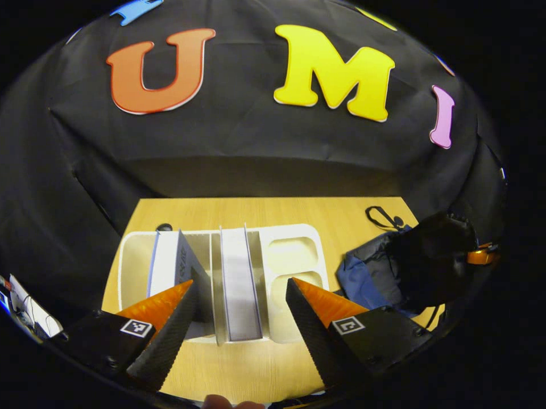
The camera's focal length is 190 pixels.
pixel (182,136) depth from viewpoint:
38 centimetres
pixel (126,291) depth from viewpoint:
19 centimetres
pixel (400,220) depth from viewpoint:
58 centimetres
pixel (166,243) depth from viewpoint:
17 centimetres
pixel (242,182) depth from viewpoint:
53 centimetres
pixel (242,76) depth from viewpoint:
30 centimetres
